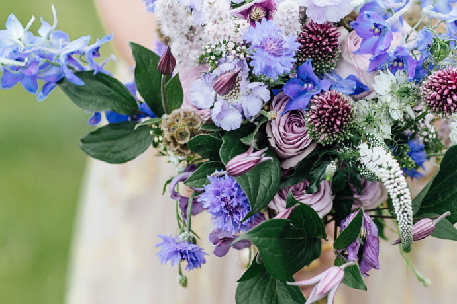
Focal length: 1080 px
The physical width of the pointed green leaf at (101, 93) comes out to 30 millimetres.
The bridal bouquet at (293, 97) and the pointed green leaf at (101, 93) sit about 162 millimetres from each other.
